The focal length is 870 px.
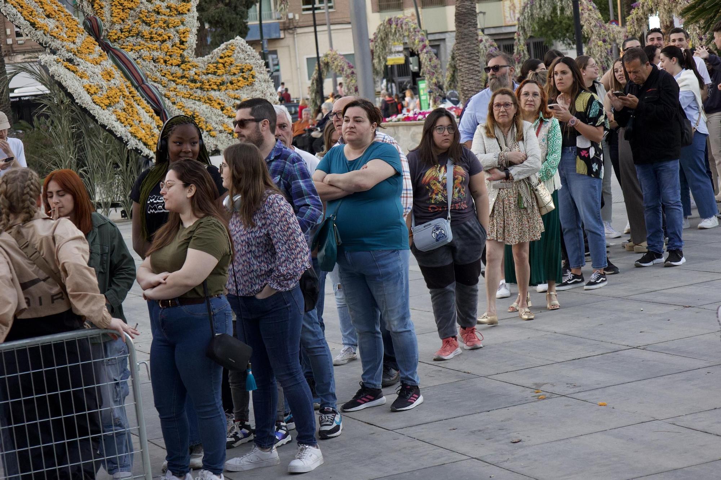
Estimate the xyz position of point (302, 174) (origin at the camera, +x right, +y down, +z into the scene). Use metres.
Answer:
(-0.34, -0.39, 5.12)

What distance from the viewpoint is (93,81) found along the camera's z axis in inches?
546

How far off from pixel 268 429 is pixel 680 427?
2.24 m

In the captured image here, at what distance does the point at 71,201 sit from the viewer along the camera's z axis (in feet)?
15.7

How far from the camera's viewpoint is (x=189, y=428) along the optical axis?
186 inches

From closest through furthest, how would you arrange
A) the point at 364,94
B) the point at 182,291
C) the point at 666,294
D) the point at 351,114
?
the point at 182,291
the point at 351,114
the point at 666,294
the point at 364,94

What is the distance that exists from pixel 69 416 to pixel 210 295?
34.0 inches

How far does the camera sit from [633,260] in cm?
965

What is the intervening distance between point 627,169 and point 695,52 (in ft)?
10.4

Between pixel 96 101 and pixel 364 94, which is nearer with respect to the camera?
pixel 364 94

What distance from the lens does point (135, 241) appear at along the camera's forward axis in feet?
16.8

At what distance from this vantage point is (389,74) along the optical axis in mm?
51844

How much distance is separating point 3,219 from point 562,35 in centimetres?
4839

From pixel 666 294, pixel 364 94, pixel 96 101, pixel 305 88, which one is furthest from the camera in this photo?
pixel 305 88

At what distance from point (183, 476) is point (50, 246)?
1.36 metres

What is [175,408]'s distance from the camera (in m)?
4.44

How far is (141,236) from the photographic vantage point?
5090 millimetres

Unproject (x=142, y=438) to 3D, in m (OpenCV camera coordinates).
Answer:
(-1.04, 0.95, 4.17)

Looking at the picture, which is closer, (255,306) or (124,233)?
(255,306)

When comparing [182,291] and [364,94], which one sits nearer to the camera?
[182,291]

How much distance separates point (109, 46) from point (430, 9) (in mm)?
44777

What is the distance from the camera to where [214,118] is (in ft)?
50.5

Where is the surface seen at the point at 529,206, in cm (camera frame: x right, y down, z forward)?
(146, -29, 754)
